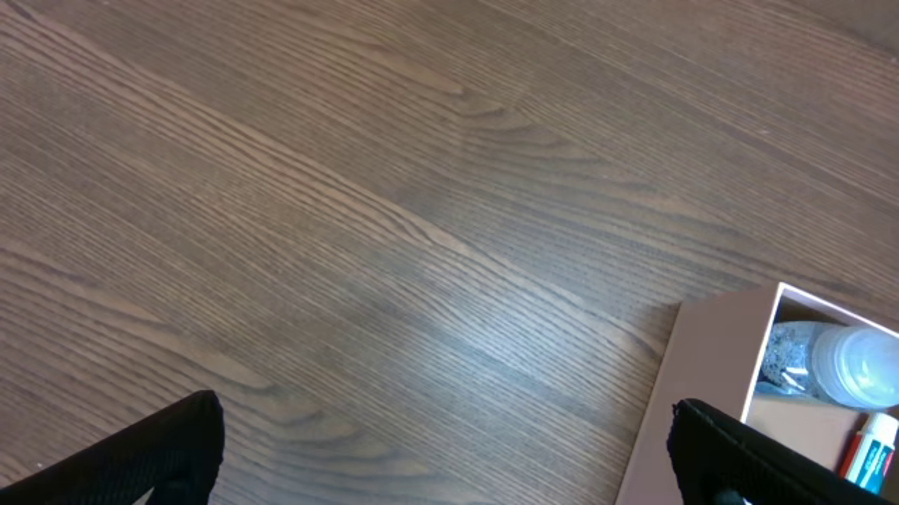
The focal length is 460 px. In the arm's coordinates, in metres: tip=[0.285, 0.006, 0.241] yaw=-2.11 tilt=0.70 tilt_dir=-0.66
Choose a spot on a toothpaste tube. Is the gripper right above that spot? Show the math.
Toothpaste tube: pixel (868, 458)
Where the gripper would land: (413, 379)
Offset right in the image ≈ 0.332 m
Offset up in the image ≈ -0.053 m
Image right, in the arm's axes = (cos(yaw), sin(yaw)) = (cos(-2.11), sin(-2.11)) = (-0.513, -0.858)
Image up, in the arm's axes = (-sin(yaw), cos(yaw)) = (0.858, -0.513)
Move = offset right × image right + offset up × image up = 0.332 × (-0.513, -0.858) + (-0.053) × (0.858, -0.513) = (-0.216, -0.258) m
Goal = tip + move = (0.285, 0.006) + (-0.216, -0.258) = (0.069, -0.252) m
Distance to move = √((-0.216)² + (-0.258)²) = 0.336 m
Lined up (within 0.02 m)? 0.336 ≥ 0.02, so no
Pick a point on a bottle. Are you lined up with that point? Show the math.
Bottle: pixel (829, 362)
Where the gripper would land: (413, 379)
Offset right in the image ≈ 0.217 m
Offset up in the image ≈ 0.013 m
Image right, in the arm's axes = (cos(yaw), sin(yaw)) = (cos(-2.11), sin(-2.11)) = (-0.513, -0.858)
Image up, in the arm's axes = (-sin(yaw), cos(yaw)) = (0.858, -0.513)
Move = offset right × image right + offset up × image up = 0.217 × (-0.513, -0.858) + 0.013 × (0.858, -0.513) = (-0.100, -0.193) m
Goal = tip + move = (0.285, 0.006) + (-0.100, -0.193) = (0.185, -0.187) m
Distance to move = √((-0.100)² + (-0.193)²) = 0.217 m
Lined up (within 0.02 m)? 0.217 ≥ 0.02, so no
